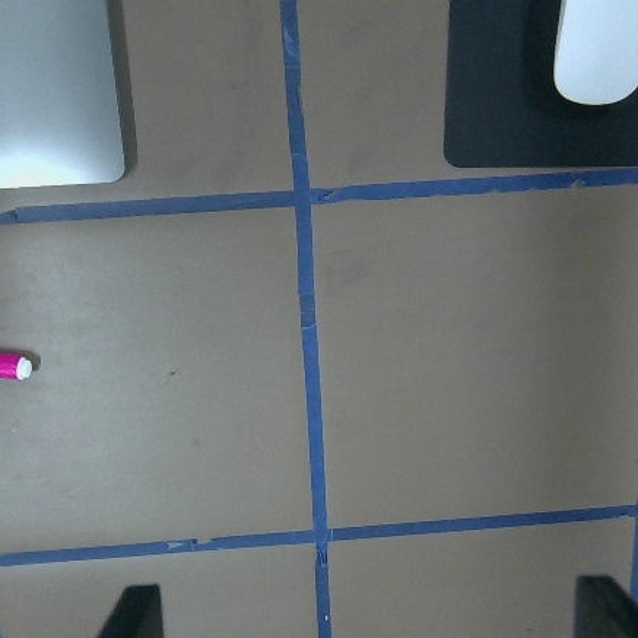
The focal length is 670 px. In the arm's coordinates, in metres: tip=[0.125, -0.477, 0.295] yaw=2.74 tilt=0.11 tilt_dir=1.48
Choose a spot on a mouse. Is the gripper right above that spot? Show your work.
Mouse: at (605, 44)
Where the gripper would land: (317, 348)
Error right in the image ≈ 0.170 m
Error up in the image ≈ 0.185 m
Image right, in the arm's axes = (cos(yaw), sin(yaw)) = (cos(2.74), sin(2.74)) = (-0.920, 0.391)
Image up, in the arm's axes = (-sin(yaw), cos(yaw)) = (-0.391, -0.920)
Move = error right × image right + error up × image up = 0.170 × (-0.920, 0.391) + 0.185 × (-0.391, -0.920) = (-0.229, -0.104) m
Goal = tip + move = (0.125, -0.477) + (-0.229, -0.104) = (-0.104, -0.581) m
Distance to move = √((-0.229)² + (-0.104)²) = 0.252 m
Lined up (within 0.02 m)? 0.252 ≥ 0.02, so no
